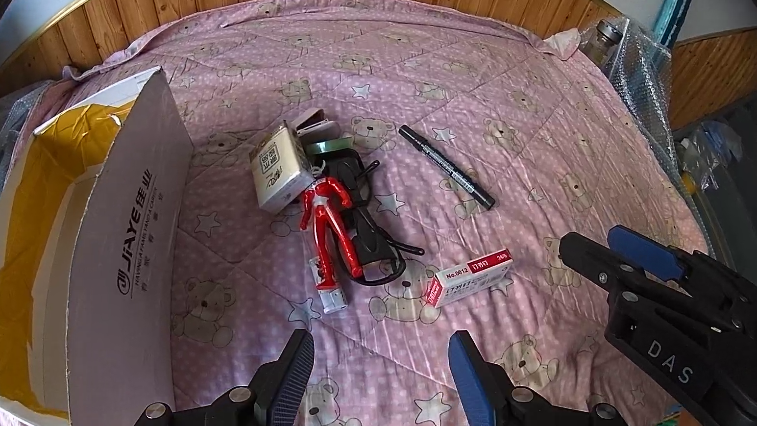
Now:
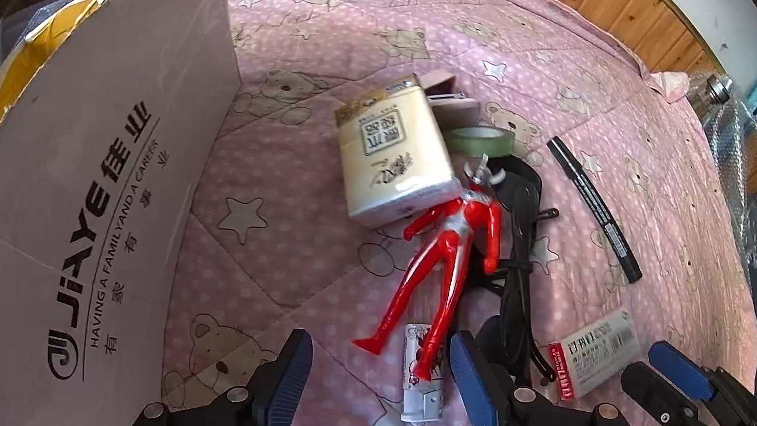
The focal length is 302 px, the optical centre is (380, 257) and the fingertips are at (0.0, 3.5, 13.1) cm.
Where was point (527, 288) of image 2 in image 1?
[370, 217]
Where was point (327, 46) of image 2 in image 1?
[243, 109]
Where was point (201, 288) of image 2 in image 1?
[189, 264]
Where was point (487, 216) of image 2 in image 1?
[334, 190]
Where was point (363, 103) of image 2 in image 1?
[261, 145]
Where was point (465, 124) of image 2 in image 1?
[329, 138]
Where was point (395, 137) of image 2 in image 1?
[275, 160]
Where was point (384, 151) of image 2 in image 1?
[270, 169]
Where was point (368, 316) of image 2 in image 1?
[279, 258]
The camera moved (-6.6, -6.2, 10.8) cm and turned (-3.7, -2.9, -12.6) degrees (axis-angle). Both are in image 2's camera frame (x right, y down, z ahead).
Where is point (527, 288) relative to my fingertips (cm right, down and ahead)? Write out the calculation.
In image 1: (370, 217)
Lens distortion: too large to triangulate
Estimated depth: about 13.8 cm
Right of the camera: about 7.3 cm
Down from the camera: about 1.6 cm
From the fingertips = (right, down, depth) - fingertips = (7.3, 1.6, 13.8) - (0.0, 3.5, 13.1) = (7.3, -1.9, 0.7) cm
Would closing now pinch that exact spot? no
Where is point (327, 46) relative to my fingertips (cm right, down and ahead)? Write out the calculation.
In image 1: (243, 109)
Lens distortion: too large to triangulate
Estimated depth: about 20.7 cm
Right of the camera: about -4.5 cm
Down from the camera: about -17.9 cm
From the fingertips = (right, down, depth) - fingertips = (-4.5, -17.9, 20.7) - (0.0, 3.5, 13.1) = (-4.5, -21.4, 7.6) cm
Would closing now pinch that exact spot? no
